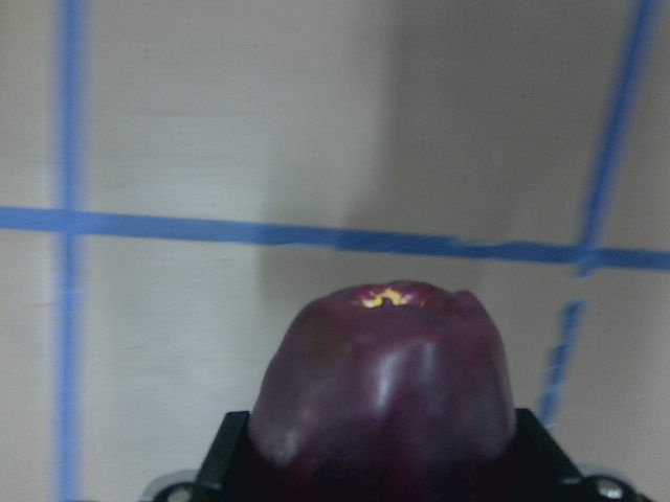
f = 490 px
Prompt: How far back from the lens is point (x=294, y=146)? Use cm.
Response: approximately 21.3 cm

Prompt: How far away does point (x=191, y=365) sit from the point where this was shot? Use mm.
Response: approximately 234 mm

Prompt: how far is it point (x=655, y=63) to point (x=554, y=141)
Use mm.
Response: approximately 55 mm

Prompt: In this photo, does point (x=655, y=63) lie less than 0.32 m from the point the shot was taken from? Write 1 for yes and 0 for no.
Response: 1

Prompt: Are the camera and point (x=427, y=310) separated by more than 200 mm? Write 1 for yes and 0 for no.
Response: 0

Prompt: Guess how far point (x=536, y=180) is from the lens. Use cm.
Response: approximately 22.3 cm

